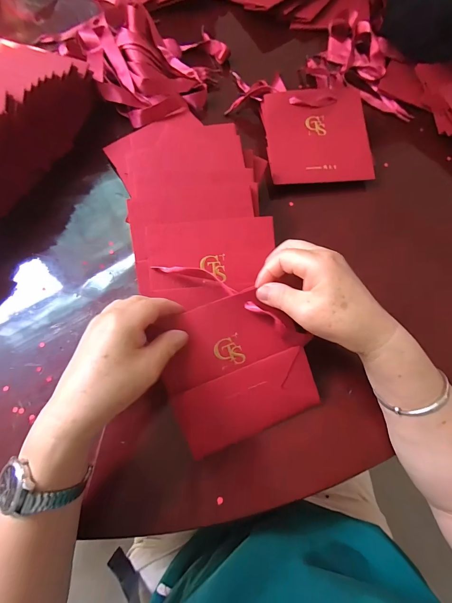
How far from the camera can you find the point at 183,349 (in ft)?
0.884

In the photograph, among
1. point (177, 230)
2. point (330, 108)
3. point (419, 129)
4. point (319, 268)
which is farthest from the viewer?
point (419, 129)

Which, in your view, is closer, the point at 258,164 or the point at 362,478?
the point at 258,164

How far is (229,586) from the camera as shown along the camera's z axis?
23.9 cm

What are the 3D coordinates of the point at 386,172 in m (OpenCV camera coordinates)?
(0.276, -0.222, 0.494)

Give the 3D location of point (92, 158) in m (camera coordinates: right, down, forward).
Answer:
(-0.220, -0.236, 0.474)

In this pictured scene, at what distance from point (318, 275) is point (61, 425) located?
0.708 feet

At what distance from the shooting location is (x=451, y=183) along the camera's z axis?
0.437 metres

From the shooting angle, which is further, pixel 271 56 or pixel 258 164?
pixel 271 56

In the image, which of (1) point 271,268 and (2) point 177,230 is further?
(2) point 177,230

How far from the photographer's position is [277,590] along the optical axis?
0.227 m

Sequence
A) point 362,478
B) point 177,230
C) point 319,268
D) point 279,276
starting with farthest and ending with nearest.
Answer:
point 362,478
point 177,230
point 279,276
point 319,268

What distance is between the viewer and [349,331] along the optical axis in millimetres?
227

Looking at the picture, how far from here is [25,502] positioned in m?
0.184

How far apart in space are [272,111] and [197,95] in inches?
5.22

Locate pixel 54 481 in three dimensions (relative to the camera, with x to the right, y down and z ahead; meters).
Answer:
(-0.116, 0.122, 0.195)

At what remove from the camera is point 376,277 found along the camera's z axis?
1.807ft

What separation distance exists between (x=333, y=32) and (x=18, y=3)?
65.6 centimetres

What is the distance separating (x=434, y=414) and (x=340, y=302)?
0.410 feet

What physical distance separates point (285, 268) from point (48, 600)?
311 millimetres

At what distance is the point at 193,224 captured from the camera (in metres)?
0.318

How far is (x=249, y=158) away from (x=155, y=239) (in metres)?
0.163

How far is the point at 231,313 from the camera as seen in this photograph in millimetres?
276
